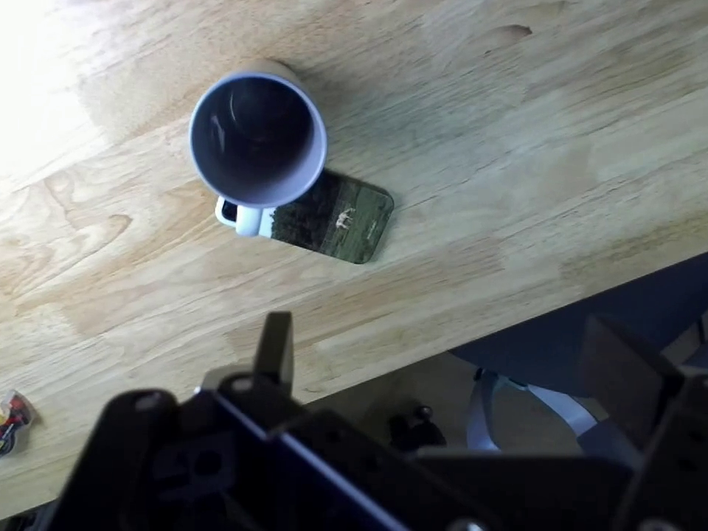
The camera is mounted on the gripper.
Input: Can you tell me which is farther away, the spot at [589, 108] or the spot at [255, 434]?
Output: The spot at [589, 108]
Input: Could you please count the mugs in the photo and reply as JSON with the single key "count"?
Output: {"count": 1}
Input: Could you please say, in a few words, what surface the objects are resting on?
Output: A light wooden tabletop
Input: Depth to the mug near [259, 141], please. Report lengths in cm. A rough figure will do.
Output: Approximately 45 cm
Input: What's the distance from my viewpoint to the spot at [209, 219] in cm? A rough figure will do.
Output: Approximately 48 cm
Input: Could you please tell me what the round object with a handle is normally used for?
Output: It is normally used for holding drinks such as coffee or tea.
